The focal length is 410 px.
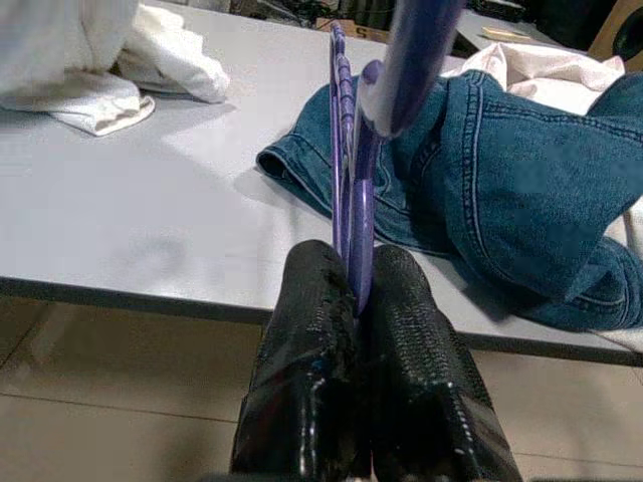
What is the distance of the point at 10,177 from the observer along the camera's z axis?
0.281 meters

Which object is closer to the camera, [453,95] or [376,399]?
[376,399]

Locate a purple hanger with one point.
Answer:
[354,190]

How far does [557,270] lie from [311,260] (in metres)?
0.194

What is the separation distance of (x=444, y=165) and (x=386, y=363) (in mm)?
222

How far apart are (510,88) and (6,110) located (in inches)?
20.07

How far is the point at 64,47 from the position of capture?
339mm

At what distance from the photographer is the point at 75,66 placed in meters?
0.359

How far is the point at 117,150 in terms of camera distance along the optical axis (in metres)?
0.328

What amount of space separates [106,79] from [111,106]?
33 millimetres

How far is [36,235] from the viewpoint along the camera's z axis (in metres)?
0.246

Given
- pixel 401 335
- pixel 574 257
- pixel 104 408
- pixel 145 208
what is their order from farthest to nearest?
pixel 104 408, pixel 145 208, pixel 574 257, pixel 401 335

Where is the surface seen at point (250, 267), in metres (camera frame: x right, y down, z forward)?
(-0.044, 0.019, 0.256)

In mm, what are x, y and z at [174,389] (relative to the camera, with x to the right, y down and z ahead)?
(-305, 319, 841)

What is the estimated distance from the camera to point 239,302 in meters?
0.234

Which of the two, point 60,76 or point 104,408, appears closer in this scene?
point 60,76

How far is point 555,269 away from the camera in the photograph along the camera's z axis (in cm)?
22.0

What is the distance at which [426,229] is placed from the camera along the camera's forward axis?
0.291 meters
